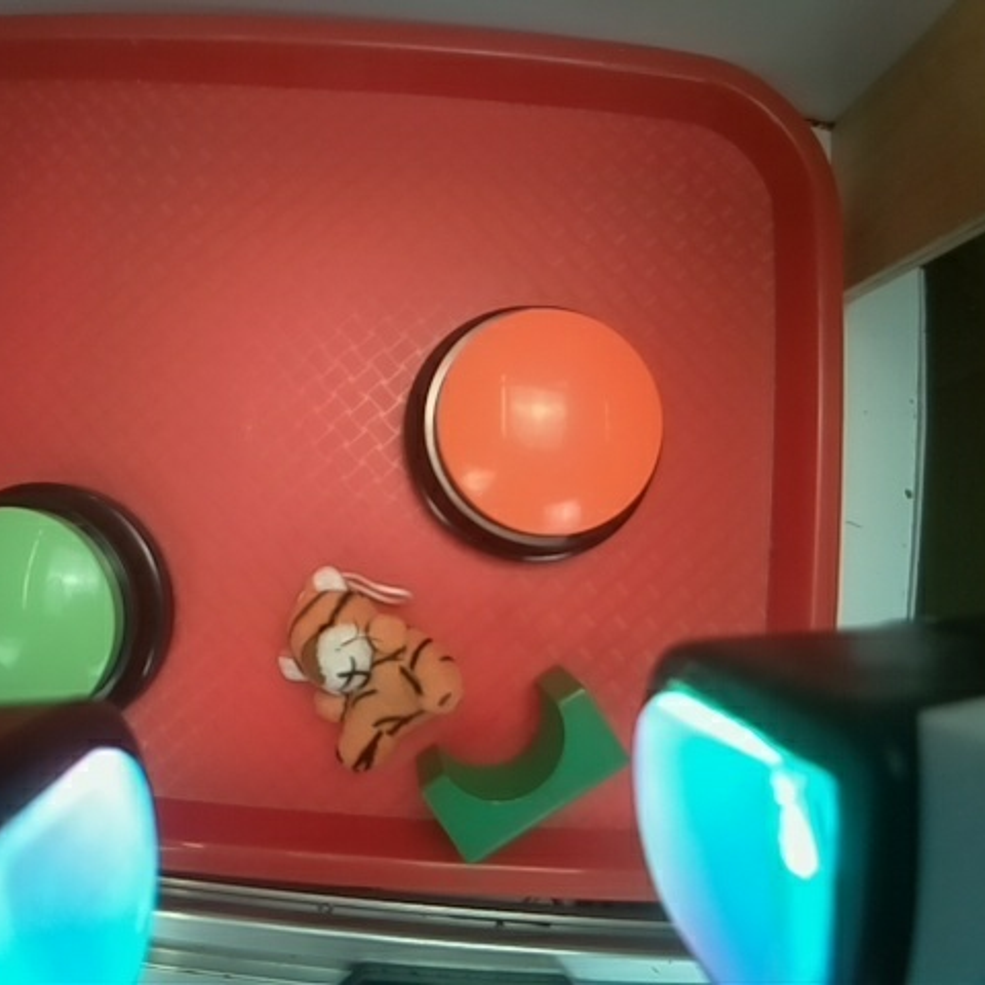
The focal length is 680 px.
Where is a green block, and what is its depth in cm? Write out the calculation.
Position in the image: (520, 766)
Edges: (438, 819), (600, 710)
Size in pixels = √((600 - 438)² + (819 - 710)²) = 195 px
Actual size ≈ 6.2 cm
Depth = focal length × actual size / size in pixels = 680 × 6.2 / 195 = 21.6 cm
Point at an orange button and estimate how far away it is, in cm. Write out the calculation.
Position in the image: (550, 425)
Edges: (442, 359), (642, 492)
Size in pixels = √((642 - 442)² + (492 - 359)²) = 240 px
Actual size ≈ 7.3 cm
Depth = focal length × actual size / size in pixels = 680 × 7.3 / 240 = 20.7 cm
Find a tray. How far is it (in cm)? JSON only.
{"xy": [292, 228], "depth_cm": 24.8}
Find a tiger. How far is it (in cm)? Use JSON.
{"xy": [368, 665], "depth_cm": 21.0}
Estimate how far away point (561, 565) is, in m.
0.241
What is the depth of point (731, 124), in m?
0.253
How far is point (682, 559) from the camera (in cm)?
24.2
